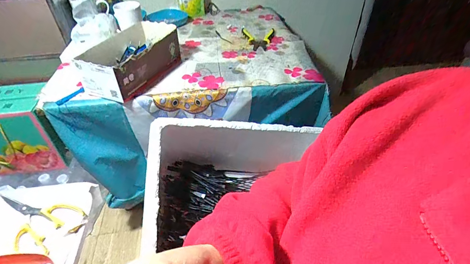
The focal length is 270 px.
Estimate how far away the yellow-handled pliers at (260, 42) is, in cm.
90.2
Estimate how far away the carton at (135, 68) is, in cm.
71.2
